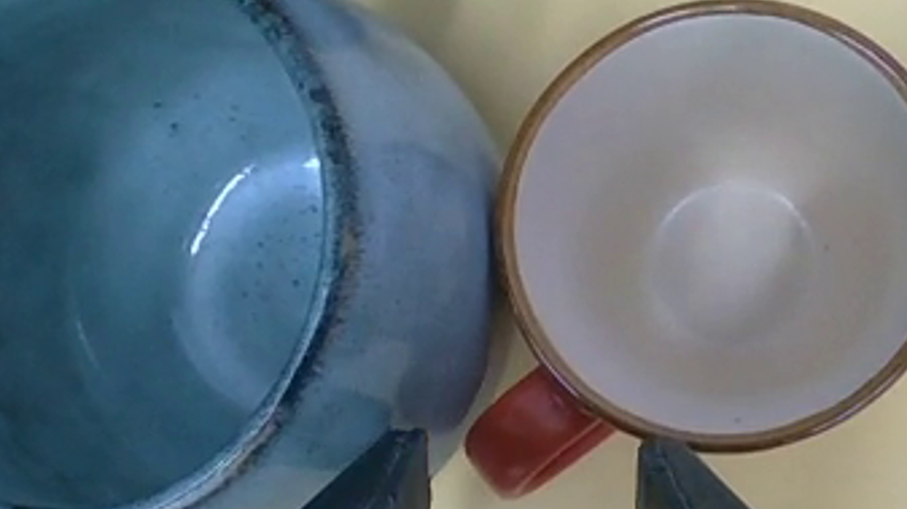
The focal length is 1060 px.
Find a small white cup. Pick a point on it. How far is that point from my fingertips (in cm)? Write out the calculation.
Where the fingertips would meet: pixel (530, 457), depth: about 14.9 cm
Small white cup: pixel (736, 222), depth: about 18.5 cm
Ahead = object depth - fingertip depth = 18.5 - 14.9 = 3.6 cm
Right of the fingertips: about 3.5 cm
Down from the fingertips: about -3.7 cm
Total distance = sqrt(ahead^2 + right^2 + down^2) = sqrt(3.6^2 + 3.5^2 + (-3.7)^2) = 6.2 cm
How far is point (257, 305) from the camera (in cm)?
20.5
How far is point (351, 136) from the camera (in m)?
0.13
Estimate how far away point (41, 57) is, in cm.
15.5
